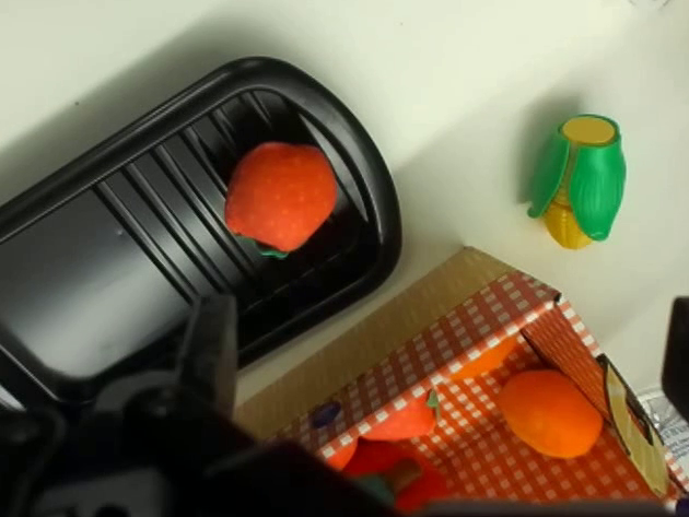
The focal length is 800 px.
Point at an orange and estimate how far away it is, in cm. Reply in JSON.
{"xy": [552, 412], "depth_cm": 46.8}
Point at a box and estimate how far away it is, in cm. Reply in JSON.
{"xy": [464, 324], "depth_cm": 39.6}
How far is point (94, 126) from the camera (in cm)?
39.4
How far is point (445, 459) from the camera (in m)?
0.521
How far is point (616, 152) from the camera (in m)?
0.408
